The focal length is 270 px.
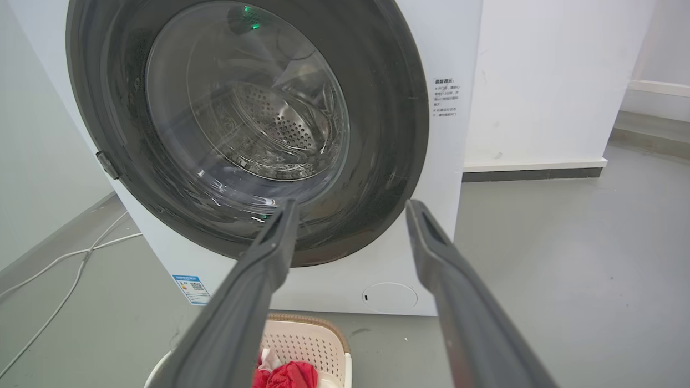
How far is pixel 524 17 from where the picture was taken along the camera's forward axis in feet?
2.359

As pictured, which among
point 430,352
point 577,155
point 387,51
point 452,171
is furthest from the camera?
point 577,155

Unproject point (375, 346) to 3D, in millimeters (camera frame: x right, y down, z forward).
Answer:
(65, 330, 582)

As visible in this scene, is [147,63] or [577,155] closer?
[147,63]

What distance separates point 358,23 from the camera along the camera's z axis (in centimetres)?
26.9

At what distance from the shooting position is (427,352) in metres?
0.557

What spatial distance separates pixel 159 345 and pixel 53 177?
84.2 cm

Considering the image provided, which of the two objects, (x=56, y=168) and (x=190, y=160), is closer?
(x=190, y=160)

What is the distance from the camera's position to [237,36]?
0.353 meters

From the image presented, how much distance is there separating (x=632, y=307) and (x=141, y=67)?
102.9 cm

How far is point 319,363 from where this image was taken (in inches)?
21.02

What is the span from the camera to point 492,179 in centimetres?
102.2

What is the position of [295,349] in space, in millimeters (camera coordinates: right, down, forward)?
(-99, 308, 532)

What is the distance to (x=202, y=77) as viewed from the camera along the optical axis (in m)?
0.402

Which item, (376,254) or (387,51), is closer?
(387,51)

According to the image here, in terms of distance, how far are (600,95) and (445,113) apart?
82.8 cm

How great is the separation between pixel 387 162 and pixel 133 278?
37.01 inches

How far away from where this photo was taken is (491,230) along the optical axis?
823mm

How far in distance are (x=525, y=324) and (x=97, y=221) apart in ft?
5.221

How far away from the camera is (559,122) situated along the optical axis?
2.829ft

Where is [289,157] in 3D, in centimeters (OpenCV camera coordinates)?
(-9.7, -6.3, 47.0)

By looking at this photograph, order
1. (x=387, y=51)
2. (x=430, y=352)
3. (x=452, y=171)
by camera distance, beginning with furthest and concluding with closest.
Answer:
(x=430, y=352) > (x=452, y=171) > (x=387, y=51)

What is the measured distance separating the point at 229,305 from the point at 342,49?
0.960 feet
